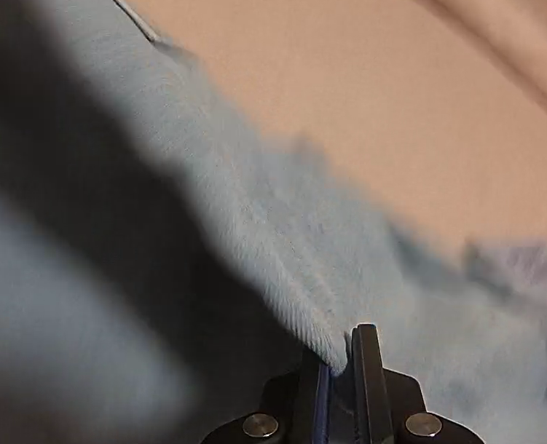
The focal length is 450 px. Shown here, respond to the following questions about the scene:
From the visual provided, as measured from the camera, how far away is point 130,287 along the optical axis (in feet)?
0.498

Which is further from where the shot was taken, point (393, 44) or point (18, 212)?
point (393, 44)

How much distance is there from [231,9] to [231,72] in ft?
0.249

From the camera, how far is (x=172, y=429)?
14.1 cm

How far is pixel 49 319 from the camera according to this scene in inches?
5.36

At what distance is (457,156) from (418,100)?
0.216 feet

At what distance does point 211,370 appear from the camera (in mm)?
154

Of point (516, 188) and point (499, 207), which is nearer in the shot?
point (499, 207)

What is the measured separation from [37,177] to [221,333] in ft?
0.293

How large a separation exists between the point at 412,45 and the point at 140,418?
470mm

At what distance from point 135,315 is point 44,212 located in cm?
5.1

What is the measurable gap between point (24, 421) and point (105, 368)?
1.37 inches

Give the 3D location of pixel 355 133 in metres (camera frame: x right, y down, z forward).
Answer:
(0.058, -0.064, 0.316)

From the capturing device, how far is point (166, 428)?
140 mm

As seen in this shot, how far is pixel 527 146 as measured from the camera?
1.670 feet

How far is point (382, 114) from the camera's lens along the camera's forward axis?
13.84 inches

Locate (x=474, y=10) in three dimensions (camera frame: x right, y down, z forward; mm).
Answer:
(292, -323, 575)

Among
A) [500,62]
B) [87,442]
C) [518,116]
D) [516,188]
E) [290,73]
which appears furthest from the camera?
[500,62]

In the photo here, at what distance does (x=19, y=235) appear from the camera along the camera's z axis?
0.470 ft

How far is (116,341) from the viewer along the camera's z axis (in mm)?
144

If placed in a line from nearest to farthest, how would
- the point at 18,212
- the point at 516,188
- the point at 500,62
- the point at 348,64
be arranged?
the point at 18,212, the point at 348,64, the point at 516,188, the point at 500,62

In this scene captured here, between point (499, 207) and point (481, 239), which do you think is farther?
point (499, 207)

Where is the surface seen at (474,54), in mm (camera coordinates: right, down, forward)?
(289, -250, 581)
